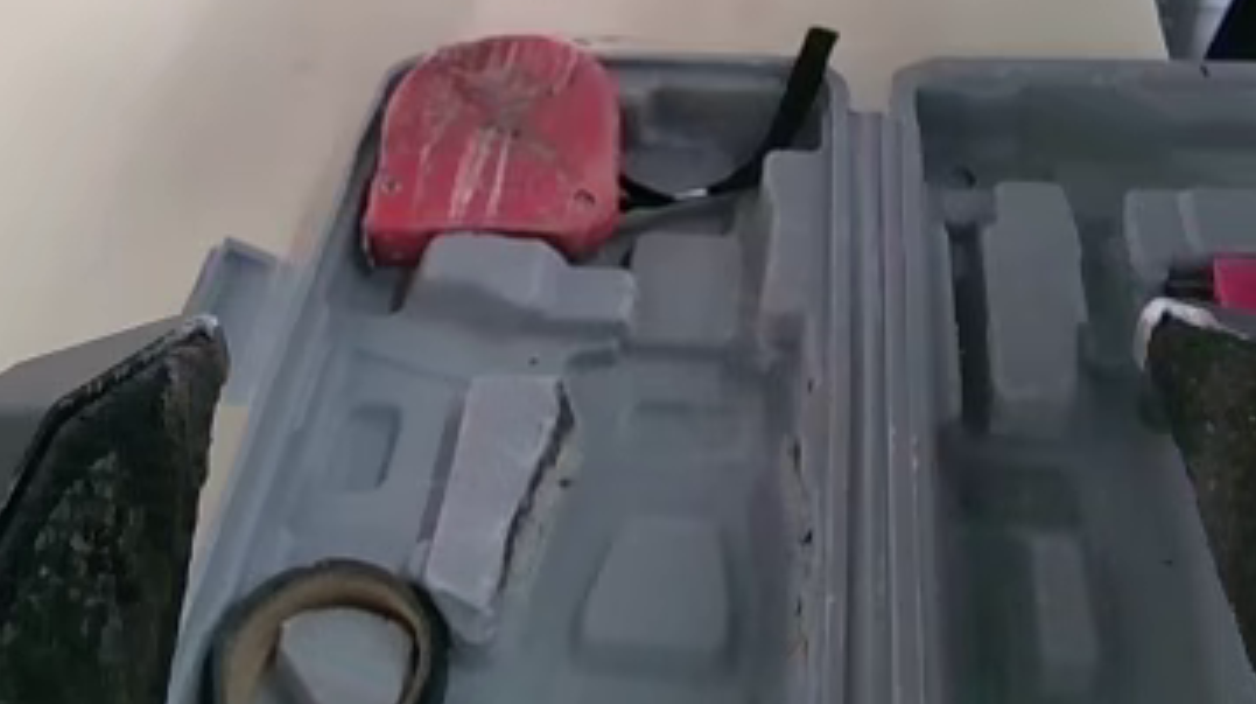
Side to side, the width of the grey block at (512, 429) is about 17 mm.
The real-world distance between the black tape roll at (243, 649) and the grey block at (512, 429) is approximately 67 mm.
